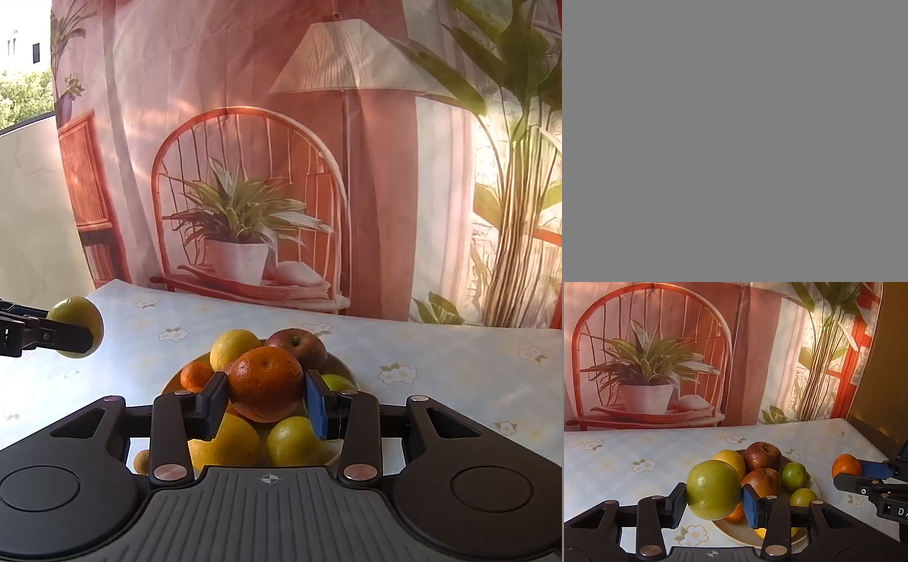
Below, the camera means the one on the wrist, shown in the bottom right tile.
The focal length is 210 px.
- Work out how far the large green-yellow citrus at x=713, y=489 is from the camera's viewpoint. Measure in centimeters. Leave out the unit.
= 12.2
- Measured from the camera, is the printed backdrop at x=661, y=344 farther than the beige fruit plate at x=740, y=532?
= Yes.
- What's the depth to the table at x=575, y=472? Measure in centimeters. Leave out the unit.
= 29.4
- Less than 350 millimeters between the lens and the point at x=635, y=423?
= No.
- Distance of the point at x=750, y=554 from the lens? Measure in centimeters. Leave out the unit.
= 5.6
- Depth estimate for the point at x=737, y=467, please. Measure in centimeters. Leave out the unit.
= 30.4
